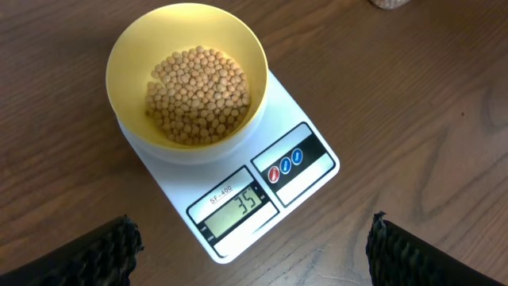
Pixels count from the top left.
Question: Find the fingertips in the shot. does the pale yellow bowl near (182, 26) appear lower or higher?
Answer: higher

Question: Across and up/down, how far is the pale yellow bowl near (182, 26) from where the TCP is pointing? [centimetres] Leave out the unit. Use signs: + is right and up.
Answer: [-6.1, 6.5]

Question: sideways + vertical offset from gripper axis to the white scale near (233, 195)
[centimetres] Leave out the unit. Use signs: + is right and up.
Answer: [-2.0, -7.4]

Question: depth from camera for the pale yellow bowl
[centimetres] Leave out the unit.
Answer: 21.7

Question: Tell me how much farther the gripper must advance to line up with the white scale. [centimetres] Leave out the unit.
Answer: 12.1

